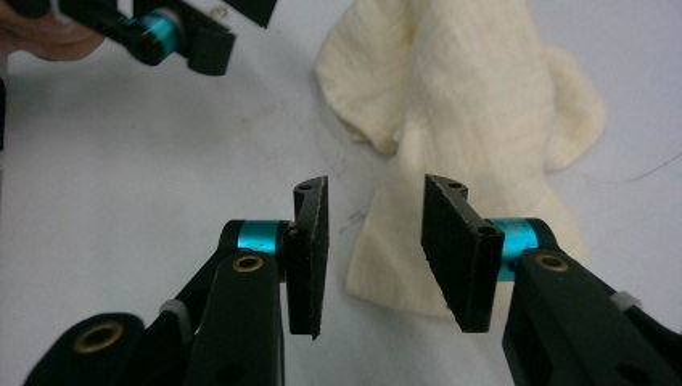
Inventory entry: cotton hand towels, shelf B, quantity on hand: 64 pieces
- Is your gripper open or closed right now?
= Open
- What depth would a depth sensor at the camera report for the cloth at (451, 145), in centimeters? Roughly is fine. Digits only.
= 15
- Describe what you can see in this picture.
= A black two-jaw gripper with shiny blue parts is over a white surface where a crumpled cream cloth lies, with part of another black and blue device and some fingers at the upper left.
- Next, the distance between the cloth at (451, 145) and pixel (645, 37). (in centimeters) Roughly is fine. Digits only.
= 18
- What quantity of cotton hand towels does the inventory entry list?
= 64 pieces
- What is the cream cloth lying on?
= A white surface
